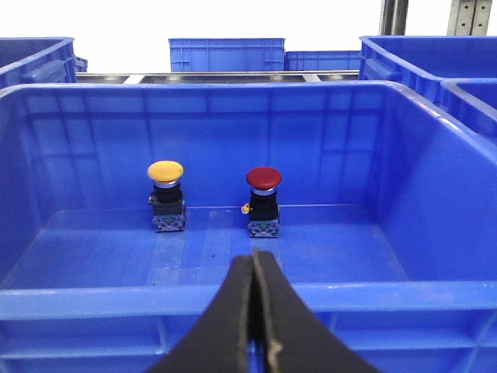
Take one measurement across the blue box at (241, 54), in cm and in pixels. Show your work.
Physical size ~ 35.2 cm
Edge pixels: (170, 55), (283, 54)
Size in pixels = sqrt((283 - 170)**2 + (55 - 54)**2) = 113 px
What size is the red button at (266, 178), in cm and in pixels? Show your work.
Physical size ~ 3.6 cm
Edge pixels: (246, 178), (281, 178)
Size in pixels = 281 - 246 = 35 px
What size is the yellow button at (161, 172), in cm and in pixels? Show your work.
Physical size ~ 3.7 cm
Edge pixels: (147, 172), (183, 172)
Size in pixels = 183 - 147 = 36 px
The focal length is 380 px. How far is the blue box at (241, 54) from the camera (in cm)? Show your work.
Distance = focal length * physical size / size in pixels = 380 * 35.2 / 113 = 118.4 cm
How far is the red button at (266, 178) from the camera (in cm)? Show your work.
Distance = focal length * physical size / size in pixels = 380 * 3.6 / 35 = 39.1 cm
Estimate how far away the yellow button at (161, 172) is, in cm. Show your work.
Distance = focal length * physical size / size in pixels = 380 * 3.7 / 36 = 39.1 cm
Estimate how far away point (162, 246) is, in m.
0.406
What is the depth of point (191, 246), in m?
0.405
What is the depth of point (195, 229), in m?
0.430
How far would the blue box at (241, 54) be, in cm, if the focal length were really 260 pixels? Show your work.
Distance = focal length * physical size / size in pixels = 260 * 35.2 / 113 = 81.0 cm
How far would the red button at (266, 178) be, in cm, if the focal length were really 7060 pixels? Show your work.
Distance = focal length * physical size / size in pixels = 7060 * 3.6 / 35 = 726.2 cm
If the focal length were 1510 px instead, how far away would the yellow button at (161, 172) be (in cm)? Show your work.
Distance = focal length * physical size / size in pixels = 1510 * 3.7 / 36 = 155.2 cm
